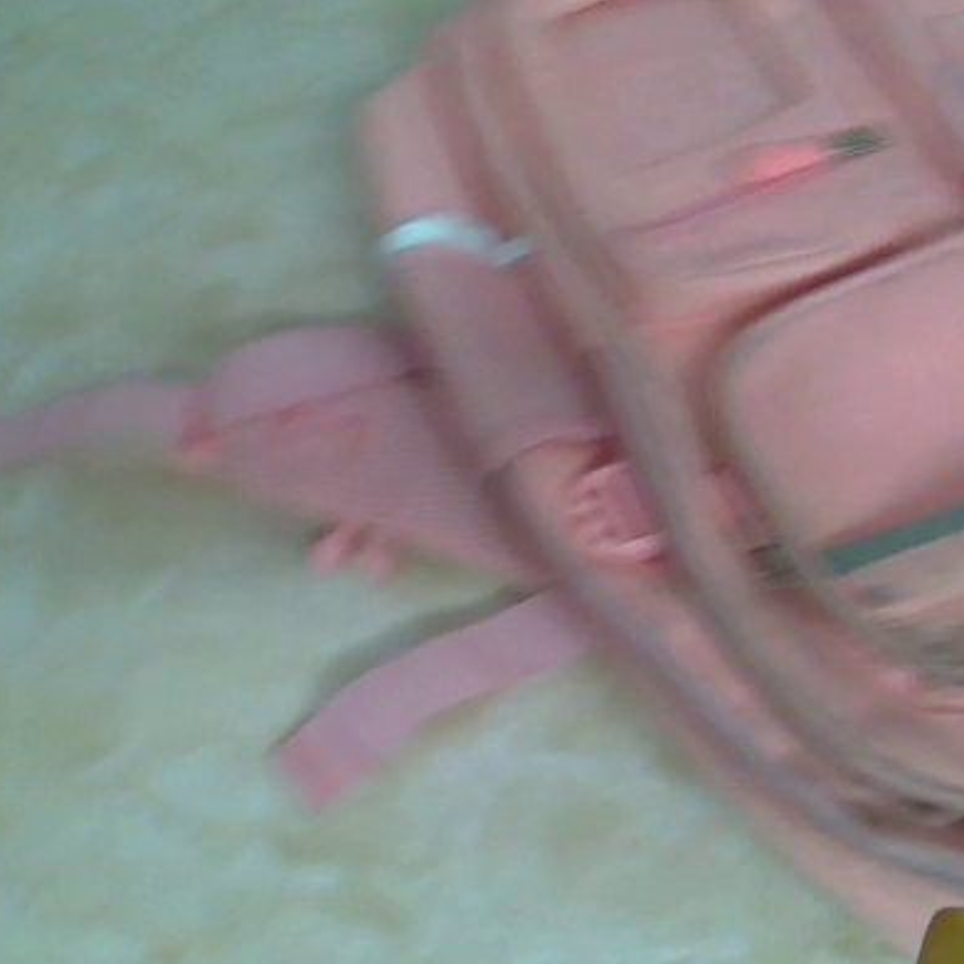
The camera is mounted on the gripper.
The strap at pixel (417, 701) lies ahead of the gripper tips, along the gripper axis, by 21.0 cm.
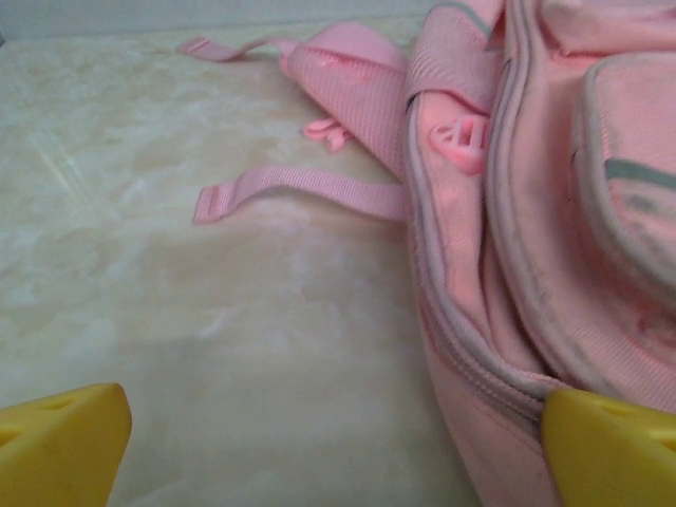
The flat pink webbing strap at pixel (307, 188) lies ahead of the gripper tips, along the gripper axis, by 12.6 cm.
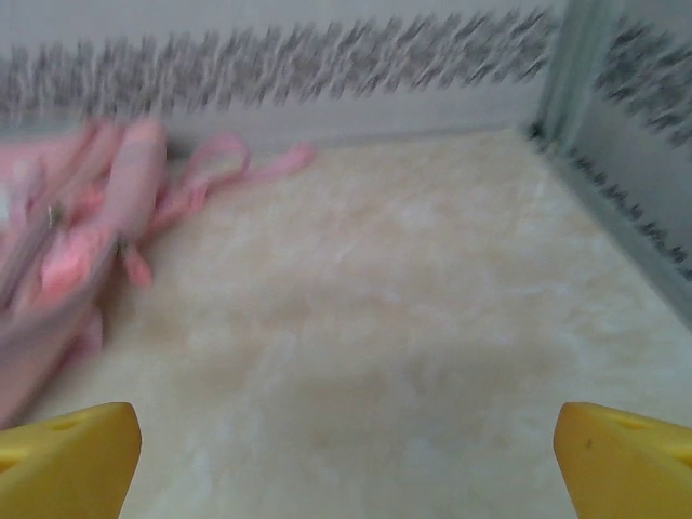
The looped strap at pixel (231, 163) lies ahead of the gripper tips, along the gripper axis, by 35.7 cm.
